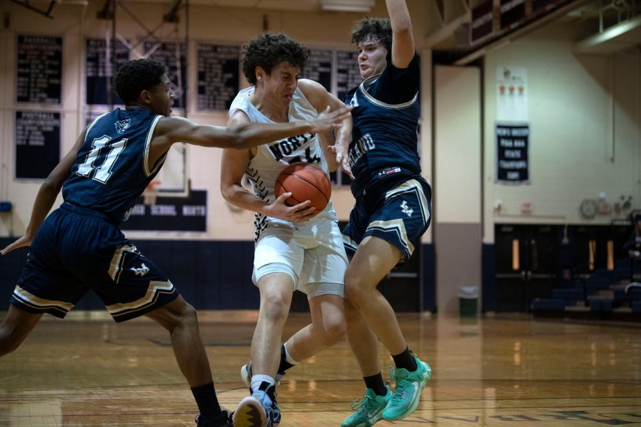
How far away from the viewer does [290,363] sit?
165 inches

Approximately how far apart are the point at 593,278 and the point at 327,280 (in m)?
13.1

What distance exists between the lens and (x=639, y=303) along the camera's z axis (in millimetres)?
13039

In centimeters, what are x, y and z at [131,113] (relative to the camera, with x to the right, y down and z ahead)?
(-92, -48, 370)

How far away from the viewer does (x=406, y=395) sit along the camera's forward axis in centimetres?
391

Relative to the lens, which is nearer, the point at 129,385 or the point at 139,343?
the point at 129,385

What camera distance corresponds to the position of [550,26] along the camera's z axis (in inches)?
689

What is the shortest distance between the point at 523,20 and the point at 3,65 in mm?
9737

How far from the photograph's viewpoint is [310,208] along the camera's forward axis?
3637mm

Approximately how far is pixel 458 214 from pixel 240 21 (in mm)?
6272

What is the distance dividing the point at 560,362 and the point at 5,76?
1203cm

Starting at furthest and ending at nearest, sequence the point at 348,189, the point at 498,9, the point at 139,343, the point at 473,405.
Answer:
1. the point at 348,189
2. the point at 498,9
3. the point at 139,343
4. the point at 473,405

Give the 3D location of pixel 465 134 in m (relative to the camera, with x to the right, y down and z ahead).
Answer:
(3.20, -1.75, 16.88)

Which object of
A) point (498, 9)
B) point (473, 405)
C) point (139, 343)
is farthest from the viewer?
point (498, 9)

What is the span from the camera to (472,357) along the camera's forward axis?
299 inches

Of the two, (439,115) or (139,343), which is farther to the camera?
(439,115)

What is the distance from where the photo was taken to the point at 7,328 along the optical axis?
3594mm

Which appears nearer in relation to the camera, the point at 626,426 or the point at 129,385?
the point at 626,426

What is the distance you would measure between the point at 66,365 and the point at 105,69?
9694 mm

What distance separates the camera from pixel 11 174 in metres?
14.8

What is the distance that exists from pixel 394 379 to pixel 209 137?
1616 mm

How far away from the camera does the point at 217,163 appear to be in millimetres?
15742

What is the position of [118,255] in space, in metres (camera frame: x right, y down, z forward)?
(-0.92, 0.19, 3.47)
